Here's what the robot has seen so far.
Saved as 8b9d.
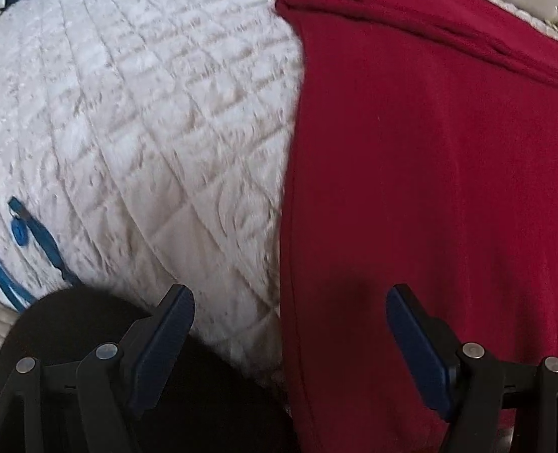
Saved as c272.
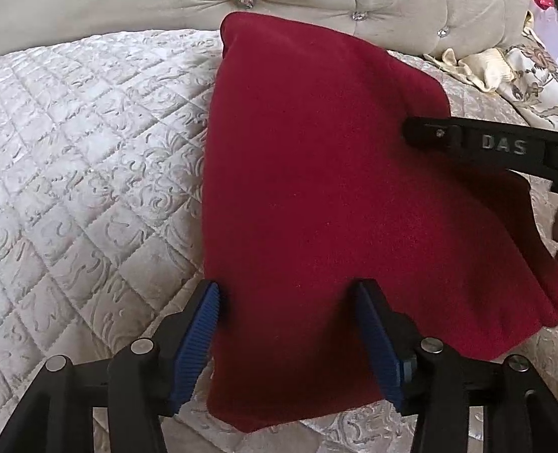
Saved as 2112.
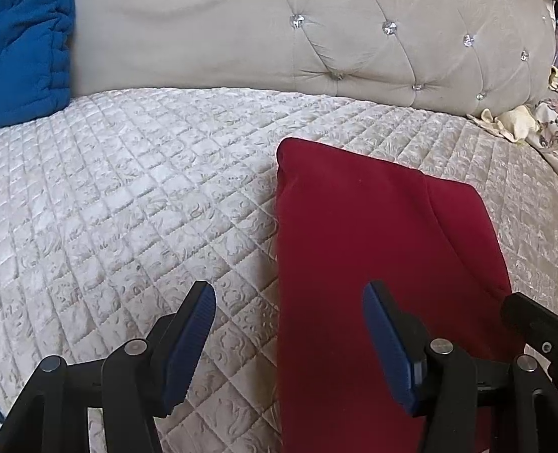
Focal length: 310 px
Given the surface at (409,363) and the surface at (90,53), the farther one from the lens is the surface at (90,53).
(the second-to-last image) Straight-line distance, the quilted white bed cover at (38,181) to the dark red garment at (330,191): 200 mm.
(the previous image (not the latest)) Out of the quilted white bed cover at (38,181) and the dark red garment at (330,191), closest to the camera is the dark red garment.
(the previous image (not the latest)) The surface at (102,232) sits 161 mm from the camera.
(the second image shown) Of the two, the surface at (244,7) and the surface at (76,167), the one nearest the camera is the surface at (76,167).
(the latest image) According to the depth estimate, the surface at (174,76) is 516 mm from the camera.
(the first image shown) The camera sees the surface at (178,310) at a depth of 105 mm.
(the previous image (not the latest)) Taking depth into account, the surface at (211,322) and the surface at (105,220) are 105 mm apart.
